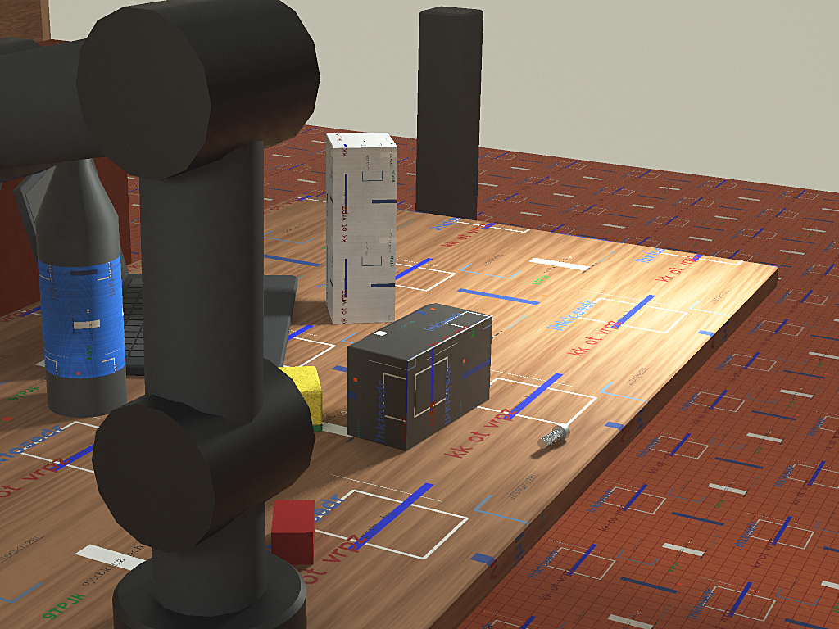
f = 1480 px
How broad is the box seen at (x=360, y=227)?

approximately 0.08 m

Tell me which of the block seen at (x=293, y=531) and the bolt is more distant from the lens.

the bolt

Based on this photo, what's the distance between the box seen at (x=360, y=227) and the bottle seen at (x=80, y=294)?

approximately 0.38 m

What's the overall length of the box seen at (x=360, y=227)?

approximately 0.21 m

How far do you reckon the block seen at (x=293, y=531) is from the bolt seen at (x=555, y=436)?

approximately 0.32 m

